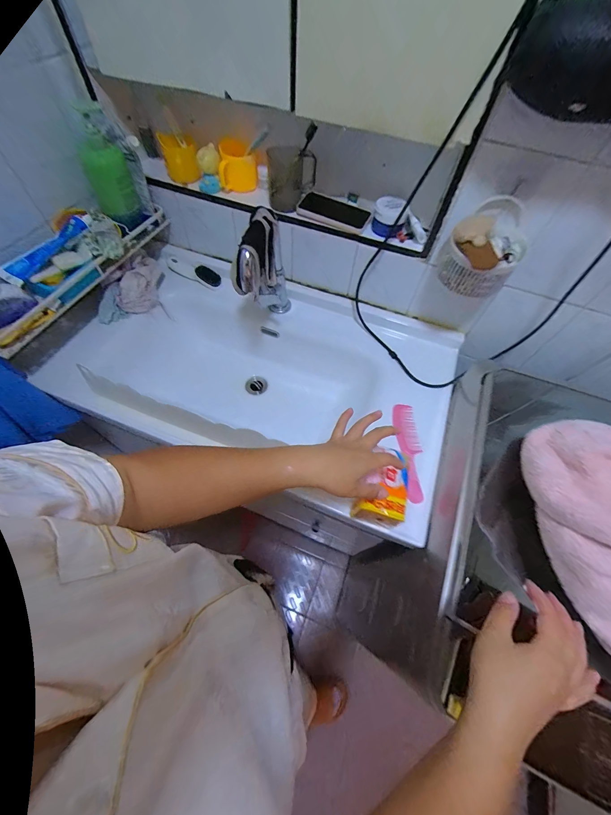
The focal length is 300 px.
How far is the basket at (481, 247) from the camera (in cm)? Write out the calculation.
Endpoints: (516, 199), (454, 293)
True size ≈ 19.2 cm
Apparent size = √((516 - 454)² + (293 - 199)²) = 113 px
Depth = focal length × true size / apparent size = 300 × 19.2 / 113 = 51.0 cm
